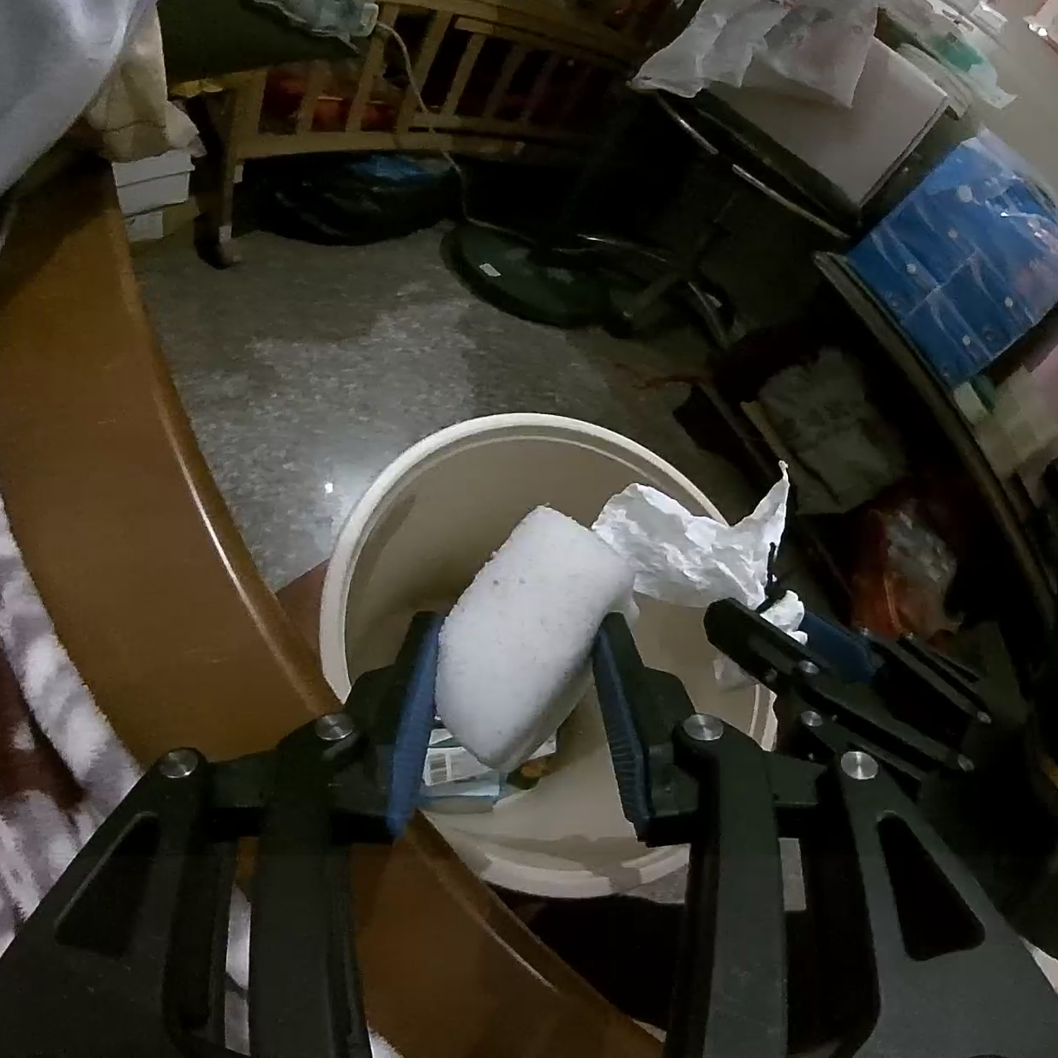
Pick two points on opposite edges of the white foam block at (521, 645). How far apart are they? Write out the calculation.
Real size ≈ 5.3 cm
Edges: (456, 735), (599, 538)
Size in pixels = √((599 - 456)² + (735 - 538)²) = 243 px
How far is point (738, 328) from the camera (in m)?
1.141
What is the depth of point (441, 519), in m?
0.331
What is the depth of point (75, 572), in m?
0.104
